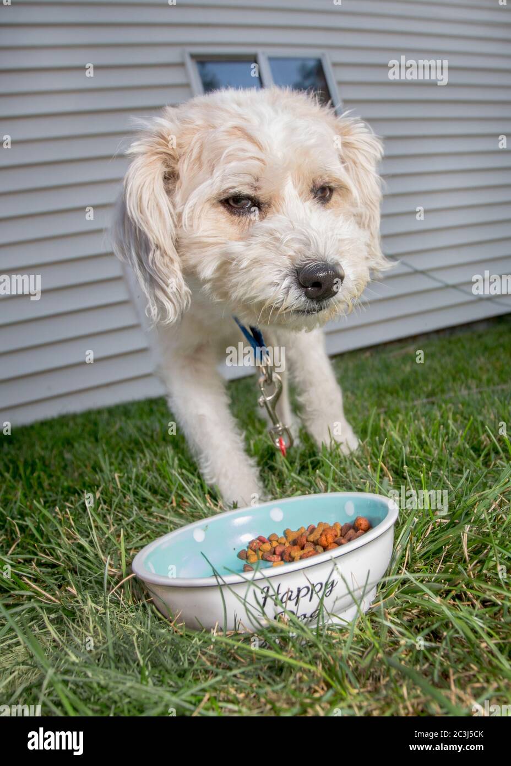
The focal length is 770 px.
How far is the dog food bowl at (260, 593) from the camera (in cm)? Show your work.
Edge pixels: (132, 571), (393, 546)
Physical span: about 10.9 cm
Apparent span = sqrt((393 - 132)^2 + (571 - 546)^2) = 262 px
Depth = focal length * physical span / apparent span = 770 * 10.9 / 262 = 32.0 cm
